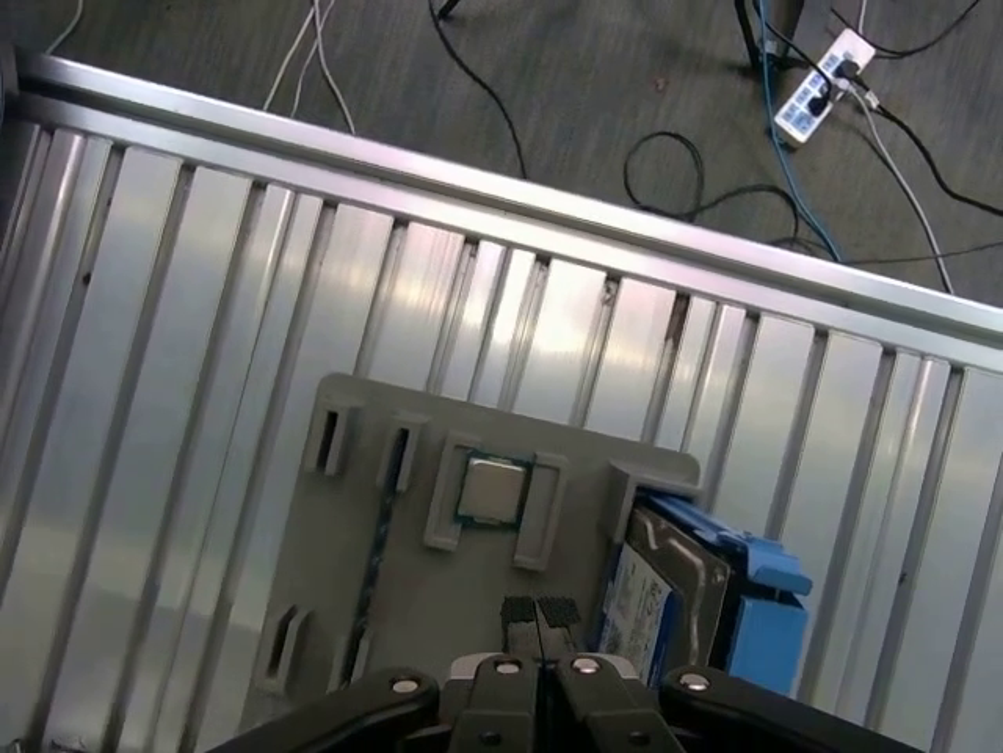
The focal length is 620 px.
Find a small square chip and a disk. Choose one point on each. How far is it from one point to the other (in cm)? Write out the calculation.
Small square chip: pixel (494, 491), depth ≈ 31.9 cm
Disk: pixel (677, 585), depth ≈ 21.5 cm
Difference in the image plane ≈ 6.6 cm
Depth difference = 31.9 - 21.5 = 10.4 cm
Total distance = √(difference in the image plane² + depth difference²) = √(6.6² + 10.4²) = 12.3 cm
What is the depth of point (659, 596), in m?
0.233
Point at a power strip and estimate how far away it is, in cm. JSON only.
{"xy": [823, 80], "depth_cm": 117.8}
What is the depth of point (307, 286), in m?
0.341
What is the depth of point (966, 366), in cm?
34.3
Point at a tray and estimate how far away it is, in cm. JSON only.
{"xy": [409, 472], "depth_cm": 30.7}
